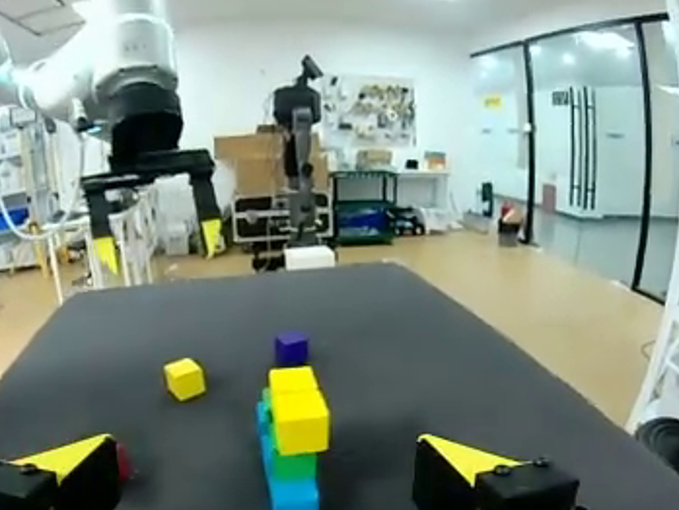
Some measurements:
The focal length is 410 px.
the yellow cube near column 185, row 378 depth	0.38 m.
the point at column 607, row 289 distance to camera	2.96 m.
distance camera to the point at column 314, row 96	2.54 m.
camera range to the point at column 427, row 88	4.75 m.
the purple cube near column 290, row 351 depth value	0.46 m.
